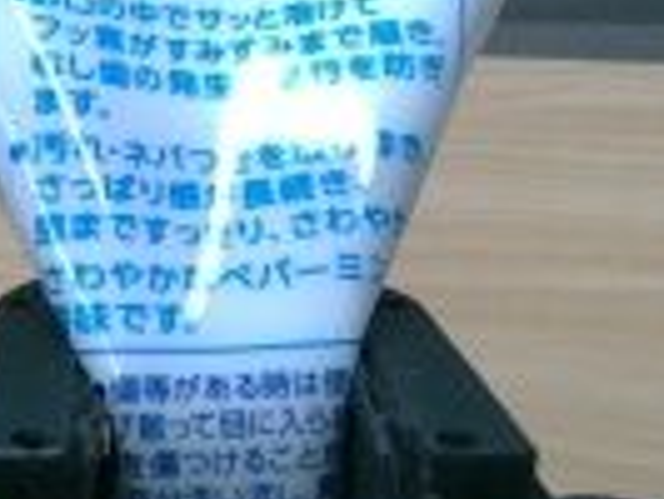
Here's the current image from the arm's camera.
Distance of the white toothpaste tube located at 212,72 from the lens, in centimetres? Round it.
9 centimetres, roughly.

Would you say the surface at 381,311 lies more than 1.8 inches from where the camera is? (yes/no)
yes

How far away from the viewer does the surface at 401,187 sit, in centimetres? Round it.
Close to 10 centimetres.

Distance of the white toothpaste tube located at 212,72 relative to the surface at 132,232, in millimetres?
Roughly 15 millimetres in a straight line.

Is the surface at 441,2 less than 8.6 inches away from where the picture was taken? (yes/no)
yes

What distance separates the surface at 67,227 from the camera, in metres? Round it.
0.09 metres.

